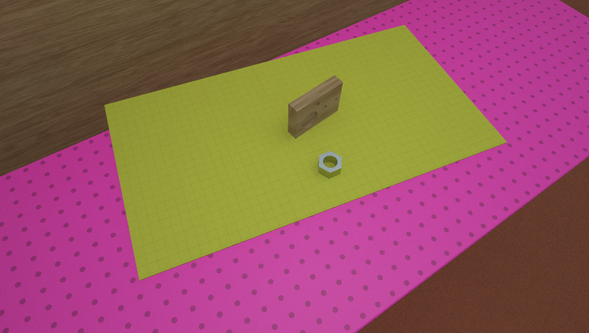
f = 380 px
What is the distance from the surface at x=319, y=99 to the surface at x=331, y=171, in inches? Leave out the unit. 5
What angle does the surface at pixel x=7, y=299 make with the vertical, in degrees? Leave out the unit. 90
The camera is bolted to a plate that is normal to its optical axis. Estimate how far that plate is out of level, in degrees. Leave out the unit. 32
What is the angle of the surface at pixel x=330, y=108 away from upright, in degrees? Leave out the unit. 0
